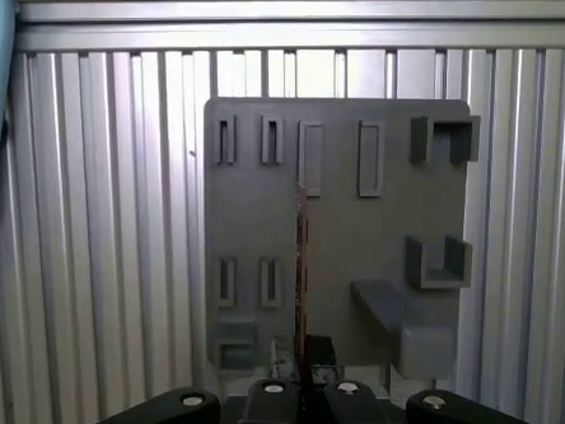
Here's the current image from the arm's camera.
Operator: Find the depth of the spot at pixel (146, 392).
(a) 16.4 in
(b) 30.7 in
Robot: (a) 16.4 in
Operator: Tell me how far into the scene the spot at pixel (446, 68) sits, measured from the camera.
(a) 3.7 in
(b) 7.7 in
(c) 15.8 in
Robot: (c) 15.8 in
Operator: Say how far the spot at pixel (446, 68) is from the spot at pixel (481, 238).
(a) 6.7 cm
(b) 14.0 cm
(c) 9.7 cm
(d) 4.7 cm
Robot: (b) 14.0 cm
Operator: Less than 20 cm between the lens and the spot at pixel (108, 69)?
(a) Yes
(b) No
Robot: (b) No
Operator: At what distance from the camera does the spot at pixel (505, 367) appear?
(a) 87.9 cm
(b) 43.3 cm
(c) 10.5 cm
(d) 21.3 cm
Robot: (b) 43.3 cm
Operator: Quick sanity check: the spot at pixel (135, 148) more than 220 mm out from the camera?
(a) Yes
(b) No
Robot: (a) Yes
